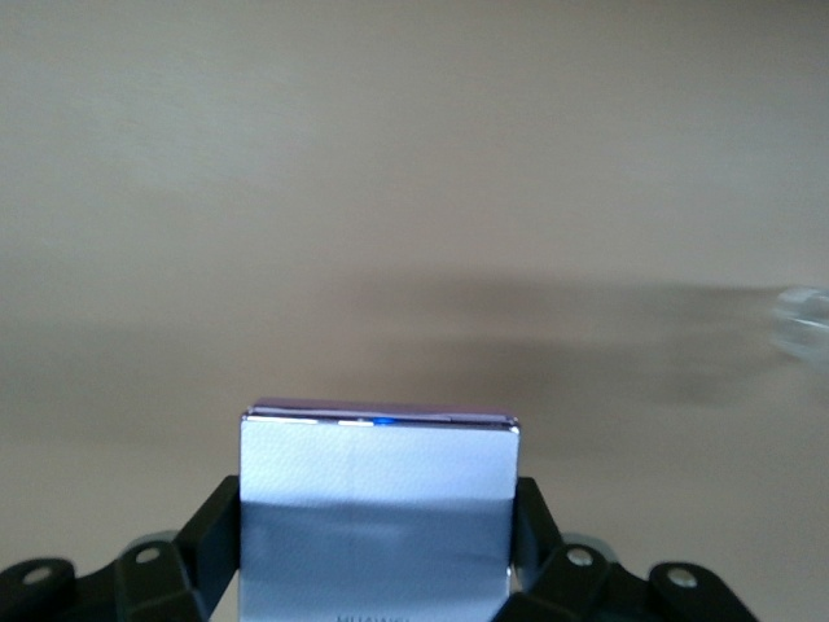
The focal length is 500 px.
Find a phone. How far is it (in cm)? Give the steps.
Location: (378, 504)
Opposite edges: (241, 510), (512, 510)
Size in pixels = 512 - 241 = 271 px
True size ≈ 7.2 cm
Depth = focal length * true size / size in pixels = 500 * 7.2 / 271 = 13.3 cm
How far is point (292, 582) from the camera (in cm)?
13.4
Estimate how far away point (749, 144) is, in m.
0.390
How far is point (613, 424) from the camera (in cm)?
43.9
